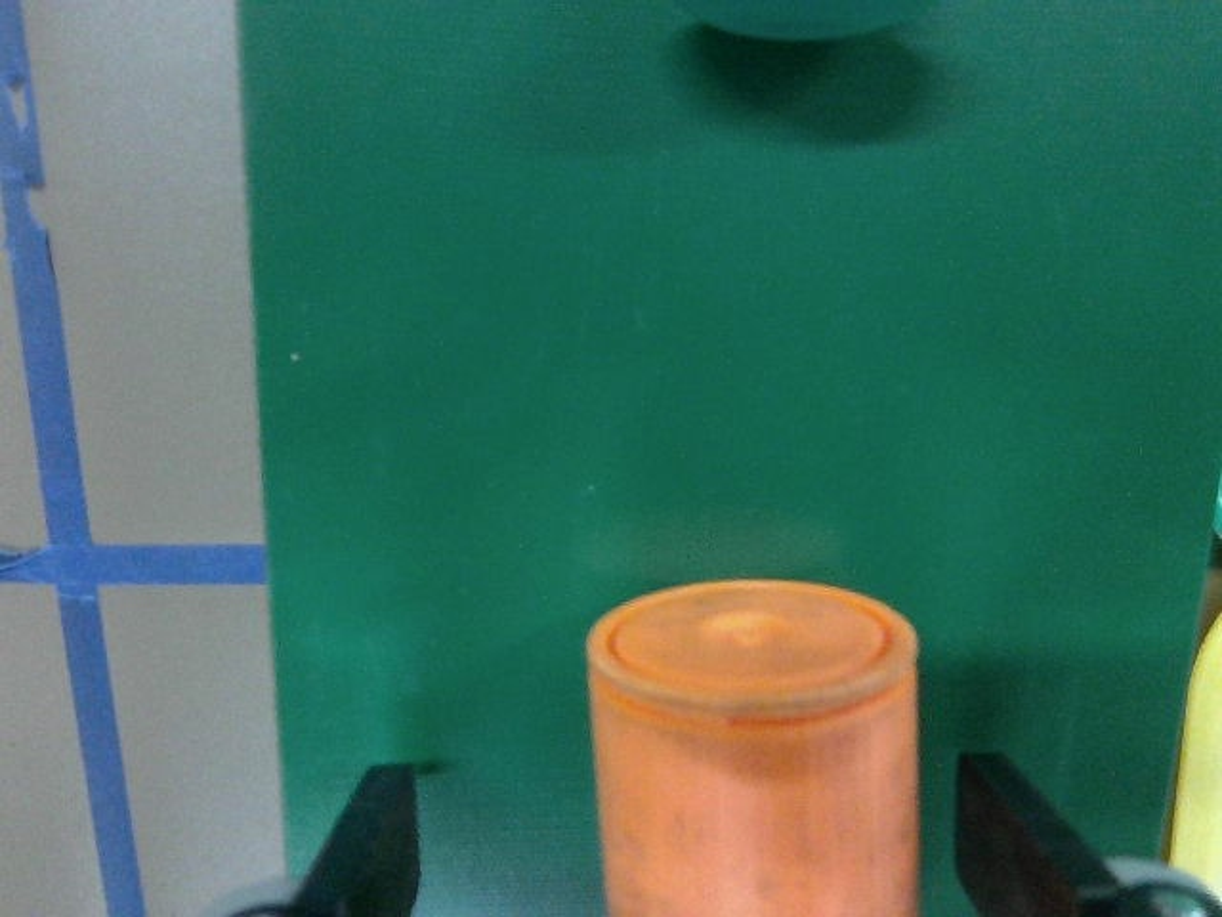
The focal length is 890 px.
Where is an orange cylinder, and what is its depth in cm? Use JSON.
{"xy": [751, 747], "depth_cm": 12.2}
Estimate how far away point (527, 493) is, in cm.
13.8
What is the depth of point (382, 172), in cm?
12.9
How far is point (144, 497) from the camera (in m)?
0.213
